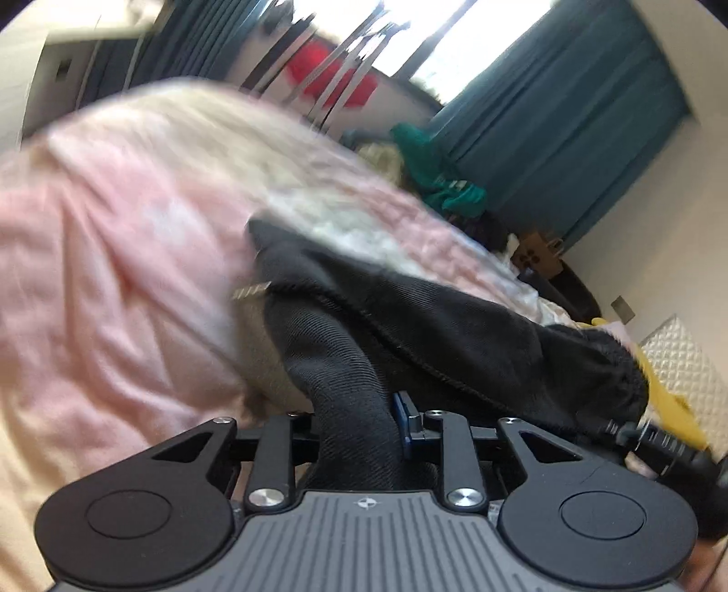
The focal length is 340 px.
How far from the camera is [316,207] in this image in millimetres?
423

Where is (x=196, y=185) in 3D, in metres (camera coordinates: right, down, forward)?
(-0.160, -0.121, 0.267)

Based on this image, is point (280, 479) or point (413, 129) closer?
point (280, 479)

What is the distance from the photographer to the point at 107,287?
150 millimetres

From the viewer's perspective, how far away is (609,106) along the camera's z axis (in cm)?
151.9

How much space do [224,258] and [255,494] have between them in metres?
0.206

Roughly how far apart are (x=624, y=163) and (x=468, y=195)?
1532 millimetres

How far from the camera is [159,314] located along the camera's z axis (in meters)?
0.165

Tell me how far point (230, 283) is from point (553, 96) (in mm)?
2140

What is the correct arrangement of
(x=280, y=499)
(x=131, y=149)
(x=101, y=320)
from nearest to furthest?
(x=280, y=499) → (x=101, y=320) → (x=131, y=149)

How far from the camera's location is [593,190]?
1.879 meters

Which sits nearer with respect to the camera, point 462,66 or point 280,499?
point 280,499

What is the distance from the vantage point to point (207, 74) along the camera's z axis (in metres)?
1.225

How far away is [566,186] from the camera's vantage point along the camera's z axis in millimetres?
1856

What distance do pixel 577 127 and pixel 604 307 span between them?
1.173 metres

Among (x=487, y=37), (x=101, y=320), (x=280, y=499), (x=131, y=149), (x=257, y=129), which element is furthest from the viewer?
(x=487, y=37)

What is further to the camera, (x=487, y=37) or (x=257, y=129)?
(x=487, y=37)

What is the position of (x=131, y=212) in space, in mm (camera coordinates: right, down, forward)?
(-173, -75, 192)

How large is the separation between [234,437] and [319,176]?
0.474m

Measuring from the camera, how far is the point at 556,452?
0.077 meters

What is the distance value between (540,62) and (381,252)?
1.921 metres

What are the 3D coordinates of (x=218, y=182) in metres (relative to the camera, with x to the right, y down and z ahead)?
(-0.151, -0.133, 0.294)

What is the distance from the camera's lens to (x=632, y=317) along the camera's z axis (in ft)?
5.159
